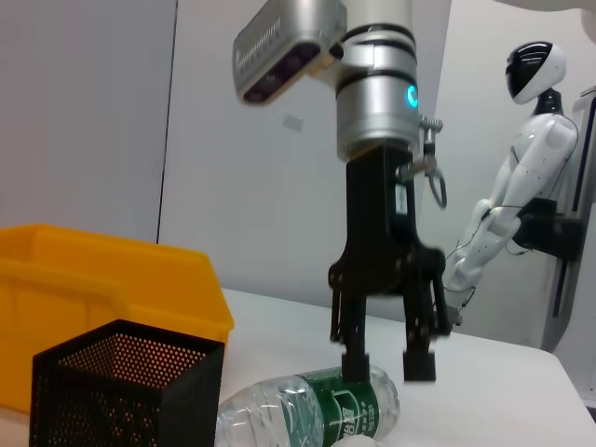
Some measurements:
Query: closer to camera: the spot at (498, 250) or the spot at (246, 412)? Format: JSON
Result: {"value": "spot at (246, 412)"}
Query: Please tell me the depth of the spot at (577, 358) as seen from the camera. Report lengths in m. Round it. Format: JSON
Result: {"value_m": 1.92}
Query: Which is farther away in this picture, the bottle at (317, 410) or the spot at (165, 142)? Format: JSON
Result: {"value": "spot at (165, 142)"}
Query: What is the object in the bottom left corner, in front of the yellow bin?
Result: It is a black mesh container with an open top.
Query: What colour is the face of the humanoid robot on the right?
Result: Glossy black
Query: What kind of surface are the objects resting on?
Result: A white tabletop
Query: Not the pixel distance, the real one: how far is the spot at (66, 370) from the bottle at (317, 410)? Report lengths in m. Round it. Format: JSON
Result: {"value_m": 0.18}
